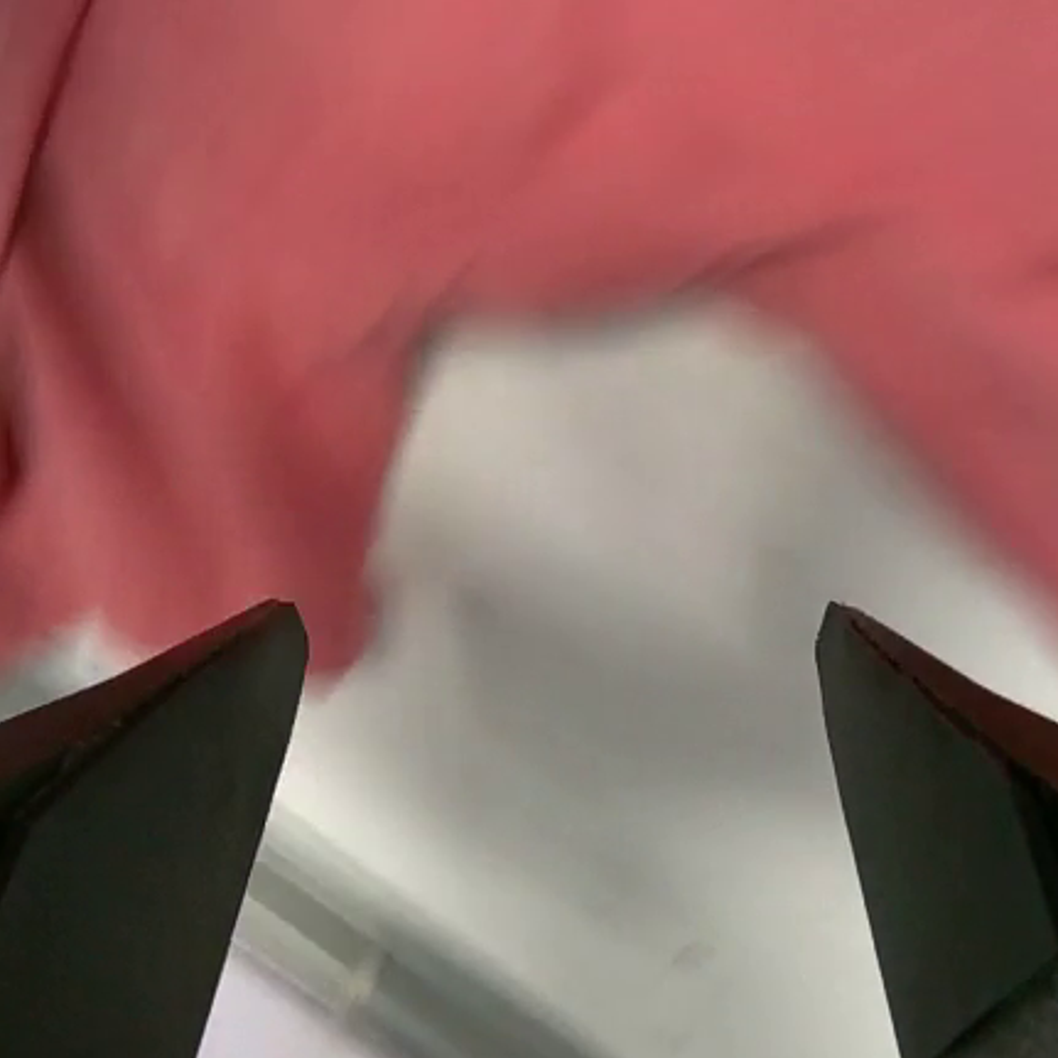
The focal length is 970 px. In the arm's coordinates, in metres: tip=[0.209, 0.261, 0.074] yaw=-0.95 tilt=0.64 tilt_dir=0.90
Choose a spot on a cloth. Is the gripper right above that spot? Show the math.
Cloth: pixel (1049, 170)
Spot straight below the gripper: (630, 522)
Gap right in the image ~ 0.077 m
Gap up in the image ~ 0.072 m
Image right, in the arm's axes = (cos(yaw), sin(yaw)) = (cos(-0.95), sin(-0.95)) = (0.582, -0.813)
Image up, in the arm's axes = (-sin(yaw), cos(yaw)) = (0.813, 0.582)
Move = gap right * image right + gap up * image up = 0.077 * (0.582, -0.813) + 0.072 * (0.813, 0.582) = (0.103, -0.021) m
Target = tip + move = (0.209, 0.261) + (0.103, -0.021) = (0.312, 0.240) m
Distance to move = sqrt(0.103**2 + (-0.021)**2) = 0.105 m
Lined up (within 0.02 m)? 0.105 >= 0.02, so no
